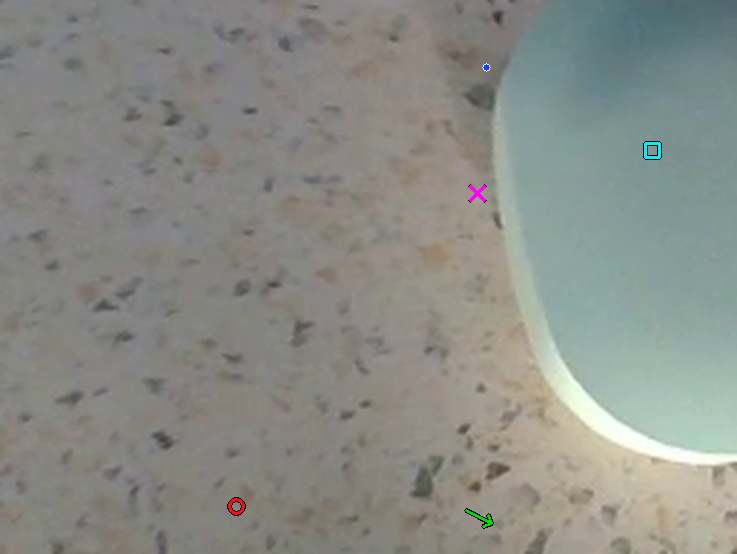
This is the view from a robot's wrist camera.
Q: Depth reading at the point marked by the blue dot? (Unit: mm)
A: around 157 mm
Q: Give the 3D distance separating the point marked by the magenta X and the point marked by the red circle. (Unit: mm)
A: around 53 mm
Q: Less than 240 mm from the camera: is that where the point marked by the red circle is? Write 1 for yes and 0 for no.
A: 1
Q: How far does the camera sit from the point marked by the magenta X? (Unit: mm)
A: around 153 mm
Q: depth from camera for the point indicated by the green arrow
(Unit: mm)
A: around 145 mm
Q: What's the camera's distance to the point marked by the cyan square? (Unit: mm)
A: around 130 mm
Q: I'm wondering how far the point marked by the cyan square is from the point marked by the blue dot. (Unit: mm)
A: around 35 mm
